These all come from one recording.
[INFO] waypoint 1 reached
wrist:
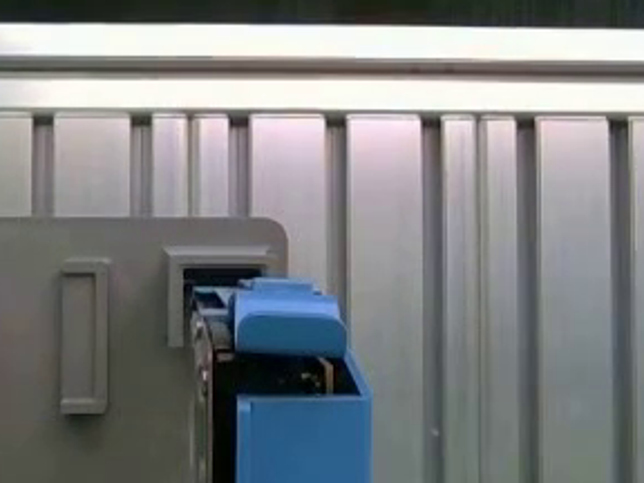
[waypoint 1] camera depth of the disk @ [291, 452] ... 13 cm.
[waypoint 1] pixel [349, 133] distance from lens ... 36 cm.
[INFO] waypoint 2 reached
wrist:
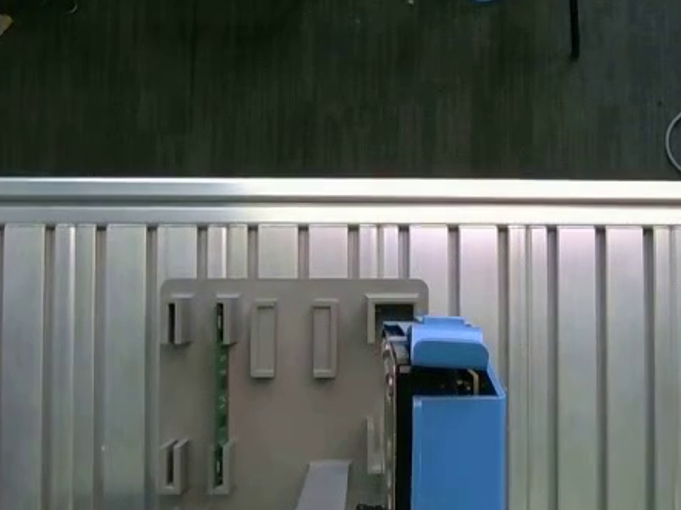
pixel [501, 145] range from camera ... 130 cm.
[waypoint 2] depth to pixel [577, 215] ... 47 cm.
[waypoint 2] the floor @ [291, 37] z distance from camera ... 133 cm.
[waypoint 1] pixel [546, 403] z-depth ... 38 cm.
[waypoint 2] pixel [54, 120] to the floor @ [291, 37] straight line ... 53 cm.
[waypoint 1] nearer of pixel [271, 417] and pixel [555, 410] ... Pixel [271, 417].
